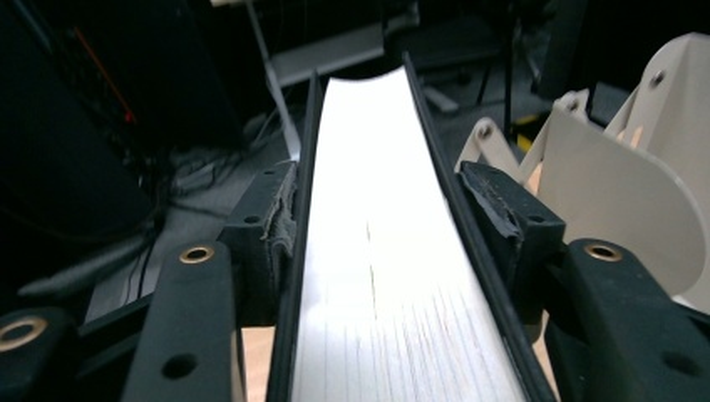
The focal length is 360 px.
1. how far away is the spot at (87, 52) from the camera in this shot
(in m)
1.47 metres.
2. Depth reading at the spot at (185, 44) in m?
1.33 metres.
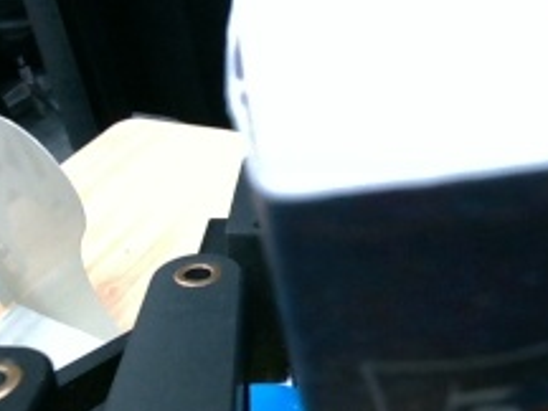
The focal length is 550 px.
3. how far away is the spot at (135, 353) from the camera in this shot
(in m)
0.06 metres.
4. Depth reading at the spot at (140, 320) in m?
0.07 metres.
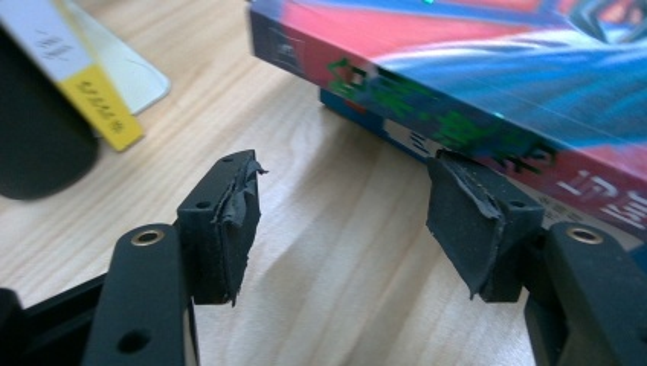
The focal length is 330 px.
5. how far away is the spot at (473, 75) from the camera in this shot
(in m)
0.07 metres.
6. Depth reading at the spot at (160, 197) in m?
0.13 metres.
